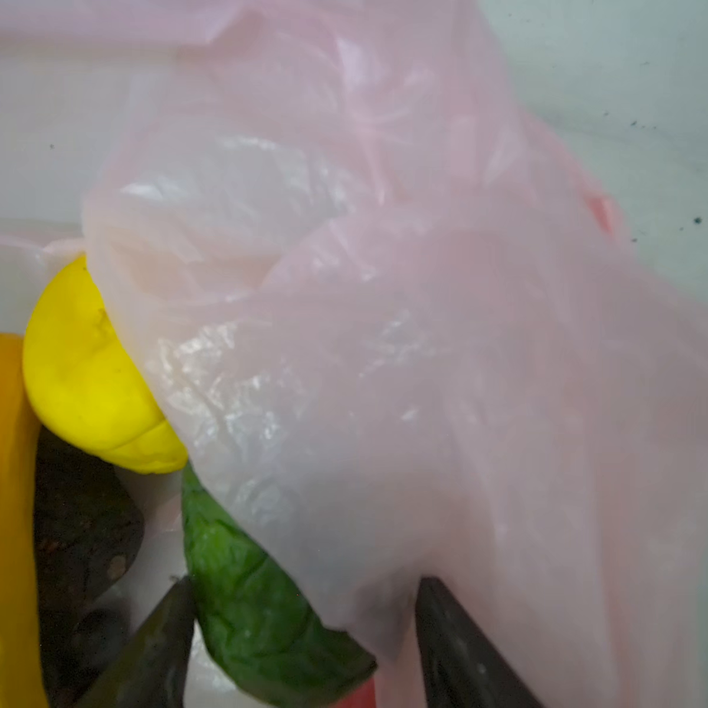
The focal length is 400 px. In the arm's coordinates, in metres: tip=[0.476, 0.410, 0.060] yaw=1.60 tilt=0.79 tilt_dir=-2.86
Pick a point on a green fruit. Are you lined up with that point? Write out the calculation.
Green fruit: at (292, 662)
Spot straight below the gripper: (302, 602)
Gap right in the image ~ 0.000 m
Gap up in the image ~ -0.009 m
Image right, in the arm's axes = (cos(yaw), sin(yaw)) = (cos(1.60), sin(1.60)) = (-0.029, 1.000)
Image up, in the arm's axes = (-sin(yaw), cos(yaw)) = (-1.000, -0.029)
Move = gap right * image right + gap up * image up = 0.000 * (-0.029, 1.000) + (-0.009) * (-1.000, -0.029) = (0.009, 0.000) m
Goal = tip + move = (0.476, 0.410) + (0.009, 0.000) = (0.485, 0.410) m
Distance to move = sqrt(0.009**2 + 0.000**2) = 0.009 m
Lined up (within 0.02 m)? 0.009 < 0.02, so yes
